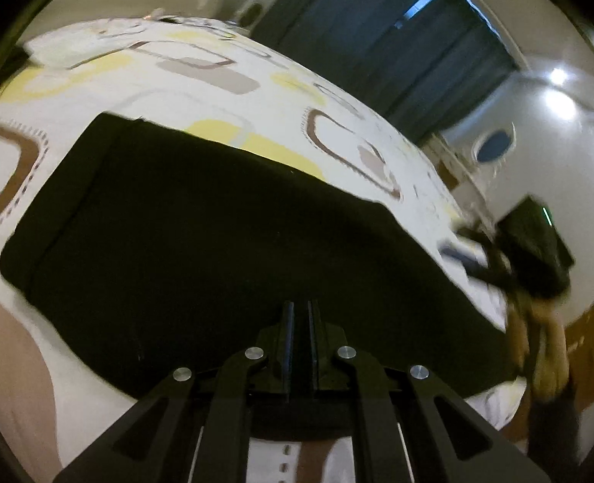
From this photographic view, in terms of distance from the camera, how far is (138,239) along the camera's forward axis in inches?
4.11

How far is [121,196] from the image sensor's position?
10.8 centimetres

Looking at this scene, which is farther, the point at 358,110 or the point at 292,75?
the point at 358,110

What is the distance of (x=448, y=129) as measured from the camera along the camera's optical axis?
2544 millimetres

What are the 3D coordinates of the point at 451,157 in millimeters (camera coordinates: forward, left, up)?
(2172, -1790, 989)

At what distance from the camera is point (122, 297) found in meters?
0.087

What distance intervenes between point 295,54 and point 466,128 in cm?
253.1

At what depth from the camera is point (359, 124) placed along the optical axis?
69.6 cm

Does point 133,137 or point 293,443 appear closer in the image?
point 293,443

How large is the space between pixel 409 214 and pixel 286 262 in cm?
34.1

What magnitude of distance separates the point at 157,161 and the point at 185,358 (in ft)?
0.408

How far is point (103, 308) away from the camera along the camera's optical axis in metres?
0.078

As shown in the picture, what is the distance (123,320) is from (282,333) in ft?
0.246

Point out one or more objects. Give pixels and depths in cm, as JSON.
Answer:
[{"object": "bed", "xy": [222, 90], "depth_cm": 30.3}]

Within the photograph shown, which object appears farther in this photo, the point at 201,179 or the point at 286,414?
the point at 201,179

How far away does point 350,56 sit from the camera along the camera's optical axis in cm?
208.8

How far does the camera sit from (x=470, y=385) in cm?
18.1

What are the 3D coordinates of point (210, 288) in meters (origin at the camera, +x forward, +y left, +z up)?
(0.115, 0.045, -0.024)
